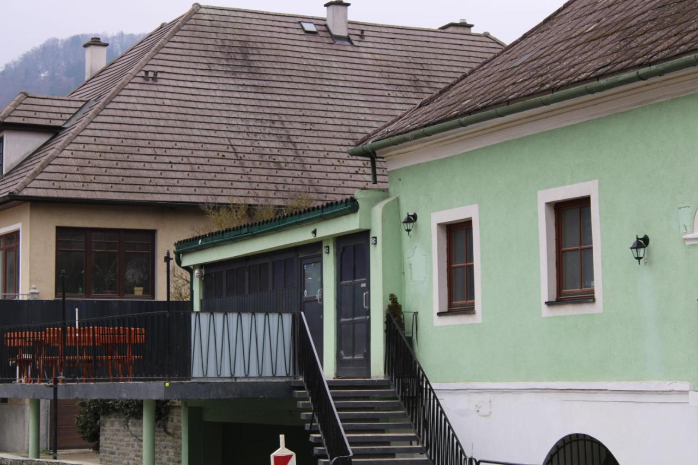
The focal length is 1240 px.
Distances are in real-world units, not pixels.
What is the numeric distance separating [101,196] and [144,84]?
4.88 metres

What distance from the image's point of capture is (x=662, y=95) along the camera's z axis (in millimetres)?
13562

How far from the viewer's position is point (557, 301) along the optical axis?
15.1 m

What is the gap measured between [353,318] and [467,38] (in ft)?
81.0

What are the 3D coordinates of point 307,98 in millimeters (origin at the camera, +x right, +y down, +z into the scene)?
(-1188, -3870, 35656)

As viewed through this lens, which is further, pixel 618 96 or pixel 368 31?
pixel 368 31

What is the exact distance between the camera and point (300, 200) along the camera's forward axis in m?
30.6

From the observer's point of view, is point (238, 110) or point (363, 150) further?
point (238, 110)

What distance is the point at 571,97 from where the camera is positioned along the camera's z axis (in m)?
14.4

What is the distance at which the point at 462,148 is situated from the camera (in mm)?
16859

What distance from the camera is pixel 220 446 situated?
968 inches

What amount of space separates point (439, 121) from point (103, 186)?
15.7m

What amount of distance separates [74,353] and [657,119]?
36.4ft

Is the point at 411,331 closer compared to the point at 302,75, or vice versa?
the point at 411,331

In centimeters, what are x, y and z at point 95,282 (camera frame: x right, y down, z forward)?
(-636, 126, 3105)

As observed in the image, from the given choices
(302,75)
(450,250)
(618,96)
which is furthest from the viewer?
(302,75)

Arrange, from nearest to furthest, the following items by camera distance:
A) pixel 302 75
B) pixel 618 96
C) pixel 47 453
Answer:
pixel 618 96, pixel 47 453, pixel 302 75

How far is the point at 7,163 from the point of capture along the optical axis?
32688 mm

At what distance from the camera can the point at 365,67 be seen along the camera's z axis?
3819 cm

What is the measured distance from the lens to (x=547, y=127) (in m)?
15.3

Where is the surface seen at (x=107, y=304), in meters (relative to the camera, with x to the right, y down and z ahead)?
(-5.62, 1.68, 28.80)

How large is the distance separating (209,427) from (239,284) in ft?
10.8

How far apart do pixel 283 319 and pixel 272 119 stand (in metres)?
16.3
